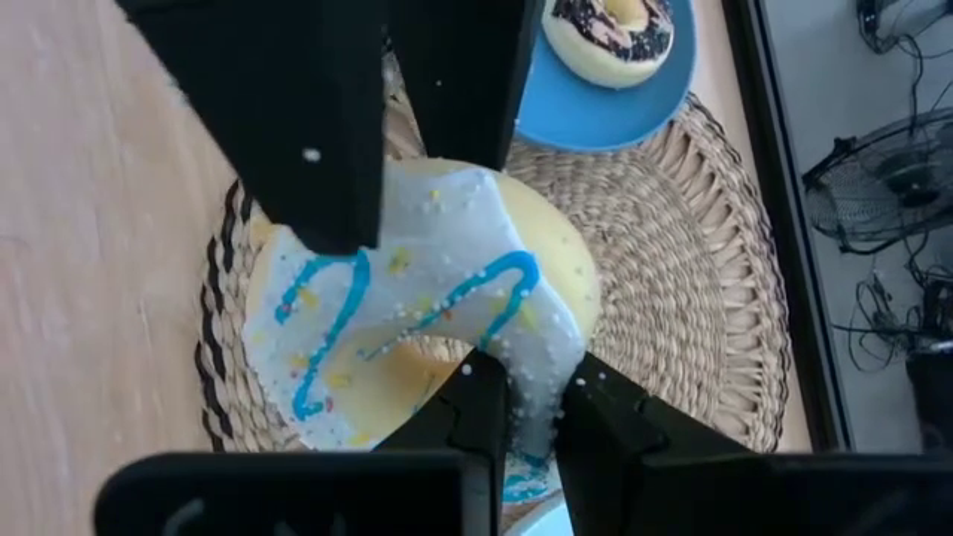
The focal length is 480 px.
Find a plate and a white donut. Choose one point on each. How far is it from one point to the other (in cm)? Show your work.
Plate: at (584, 118), depth ≈ 27.0 cm
White donut: at (611, 36), depth ≈ 26.2 cm
Offset across the image ≈ 4.4 cm
Depth offset = 27.0 - 26.2 = 0.8 cm
Total distance = √(offset across the image² + depth offset²) = √(4.4² + 0.8²) = 4.5 cm
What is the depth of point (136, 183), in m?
0.203
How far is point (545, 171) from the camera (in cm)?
27.9
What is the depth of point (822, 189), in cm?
153.6
